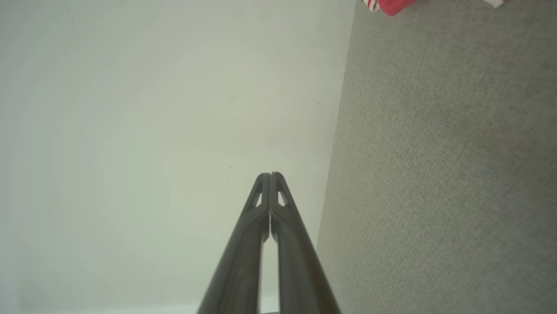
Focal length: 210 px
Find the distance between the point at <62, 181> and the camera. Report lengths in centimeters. 57.3
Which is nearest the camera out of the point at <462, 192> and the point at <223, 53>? point at <462, 192>
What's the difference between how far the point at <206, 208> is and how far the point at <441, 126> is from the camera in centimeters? 49.3
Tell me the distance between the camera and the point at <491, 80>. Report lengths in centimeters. 11.4
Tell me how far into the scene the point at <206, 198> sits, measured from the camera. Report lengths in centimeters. 62.9
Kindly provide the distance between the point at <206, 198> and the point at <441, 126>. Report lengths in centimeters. 59.2
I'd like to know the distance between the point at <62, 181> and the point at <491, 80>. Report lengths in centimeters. 86.5
